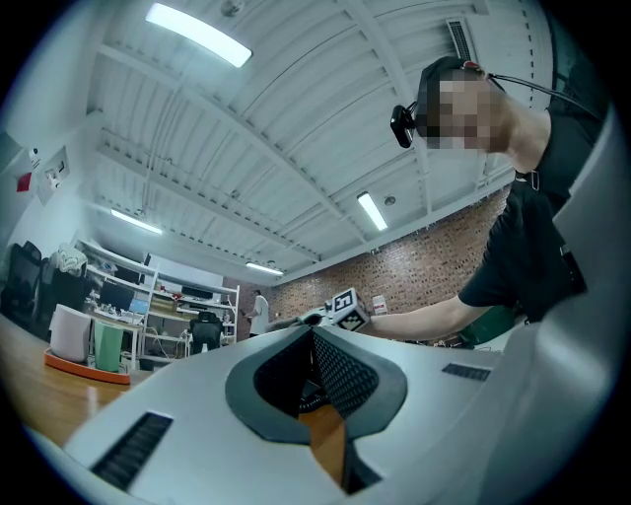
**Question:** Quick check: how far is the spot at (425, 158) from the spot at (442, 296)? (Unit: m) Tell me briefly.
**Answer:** 2.56 metres or so.

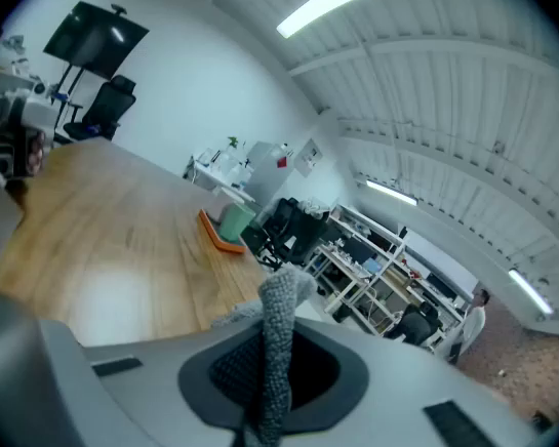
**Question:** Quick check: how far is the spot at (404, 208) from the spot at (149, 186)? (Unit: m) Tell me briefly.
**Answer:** 4.41 metres or so.

